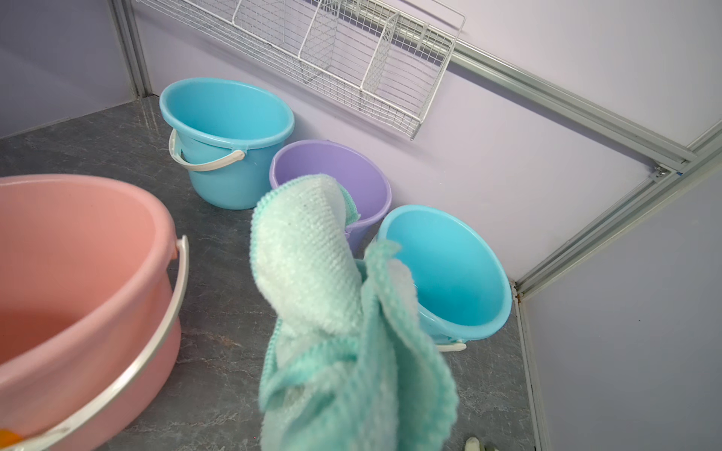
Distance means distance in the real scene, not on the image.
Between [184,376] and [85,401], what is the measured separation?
0.584ft

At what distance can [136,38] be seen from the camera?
0.68 meters

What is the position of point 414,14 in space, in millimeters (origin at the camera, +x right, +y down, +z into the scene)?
(97, -351, 463)

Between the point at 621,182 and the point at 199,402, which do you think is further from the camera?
the point at 621,182

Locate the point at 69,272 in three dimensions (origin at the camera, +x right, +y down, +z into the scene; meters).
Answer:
(-0.321, 0.053, 0.277)

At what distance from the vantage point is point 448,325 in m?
0.32

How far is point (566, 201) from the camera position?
57.8 centimetres

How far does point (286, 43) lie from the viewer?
1.896ft

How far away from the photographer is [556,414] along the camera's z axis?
486 mm

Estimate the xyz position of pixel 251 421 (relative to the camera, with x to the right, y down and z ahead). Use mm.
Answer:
(-148, 251, 337)

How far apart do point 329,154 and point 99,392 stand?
440mm

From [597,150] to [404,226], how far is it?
0.42 m

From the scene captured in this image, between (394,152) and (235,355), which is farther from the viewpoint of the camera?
(394,152)

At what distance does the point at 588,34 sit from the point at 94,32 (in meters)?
1.05

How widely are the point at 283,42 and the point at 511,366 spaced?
2.704ft

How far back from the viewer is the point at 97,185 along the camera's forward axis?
24.7cm

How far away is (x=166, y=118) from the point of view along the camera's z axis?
0.40 meters

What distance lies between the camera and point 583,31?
0.41 m

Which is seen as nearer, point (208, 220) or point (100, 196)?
point (100, 196)

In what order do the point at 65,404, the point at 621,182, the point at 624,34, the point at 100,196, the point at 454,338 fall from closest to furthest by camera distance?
1. the point at 65,404
2. the point at 100,196
3. the point at 454,338
4. the point at 624,34
5. the point at 621,182

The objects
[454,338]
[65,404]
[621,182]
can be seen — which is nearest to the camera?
[65,404]

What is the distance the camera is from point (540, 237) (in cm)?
64.8

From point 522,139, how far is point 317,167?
1.436ft
